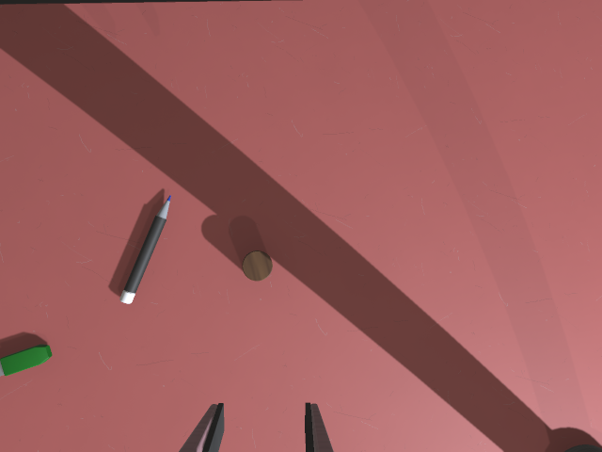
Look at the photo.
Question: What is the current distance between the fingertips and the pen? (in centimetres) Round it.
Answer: ~21cm.

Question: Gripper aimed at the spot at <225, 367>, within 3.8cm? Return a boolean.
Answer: False

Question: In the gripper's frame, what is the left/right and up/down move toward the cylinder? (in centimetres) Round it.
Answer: 2cm left; 1cm up.

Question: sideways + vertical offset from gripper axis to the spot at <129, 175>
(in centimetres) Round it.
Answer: 13cm left; 9cm up.

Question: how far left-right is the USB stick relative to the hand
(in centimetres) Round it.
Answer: 20cm left.

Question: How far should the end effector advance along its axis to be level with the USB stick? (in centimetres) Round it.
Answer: ~15cm.

